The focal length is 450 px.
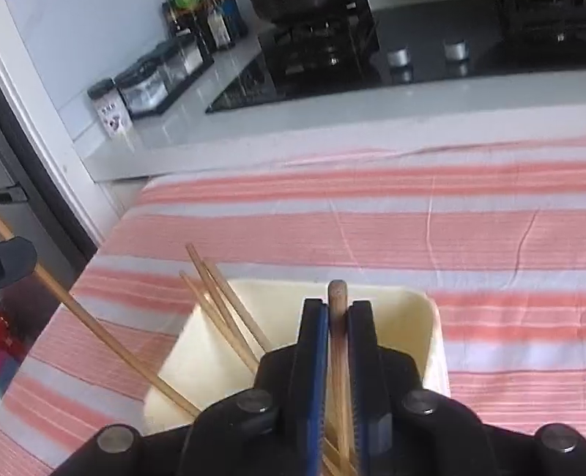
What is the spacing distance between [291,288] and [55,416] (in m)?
0.337

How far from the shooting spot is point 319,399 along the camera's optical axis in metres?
0.085

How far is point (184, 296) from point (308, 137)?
266 mm

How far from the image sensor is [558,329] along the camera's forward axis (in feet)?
1.045

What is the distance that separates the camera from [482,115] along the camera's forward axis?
19.51 inches

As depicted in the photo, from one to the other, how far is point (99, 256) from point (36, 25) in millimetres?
442

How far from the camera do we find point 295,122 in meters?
0.614

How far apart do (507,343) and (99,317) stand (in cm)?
45.5

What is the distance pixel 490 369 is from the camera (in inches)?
12.63

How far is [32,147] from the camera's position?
710mm

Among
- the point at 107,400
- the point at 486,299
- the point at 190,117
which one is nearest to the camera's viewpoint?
the point at 486,299

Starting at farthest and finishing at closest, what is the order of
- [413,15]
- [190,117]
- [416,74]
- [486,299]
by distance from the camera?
[413,15] → [190,117] → [416,74] → [486,299]

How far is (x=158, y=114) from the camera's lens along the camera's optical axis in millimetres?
829

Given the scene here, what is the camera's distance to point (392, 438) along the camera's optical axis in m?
0.076

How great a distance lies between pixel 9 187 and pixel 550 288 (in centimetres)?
101.5

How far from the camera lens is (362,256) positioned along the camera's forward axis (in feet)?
1.519

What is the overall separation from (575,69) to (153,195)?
26.11 inches

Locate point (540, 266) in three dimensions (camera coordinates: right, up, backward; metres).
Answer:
(0.227, -0.031, -0.370)

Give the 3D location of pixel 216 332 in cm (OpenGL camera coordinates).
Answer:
(-5.3, -6.5, -30.2)

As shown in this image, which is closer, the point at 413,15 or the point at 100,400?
the point at 100,400

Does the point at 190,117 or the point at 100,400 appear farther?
the point at 190,117

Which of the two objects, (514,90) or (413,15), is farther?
(413,15)

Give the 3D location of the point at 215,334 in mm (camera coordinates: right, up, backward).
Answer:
(-53, -66, -302)
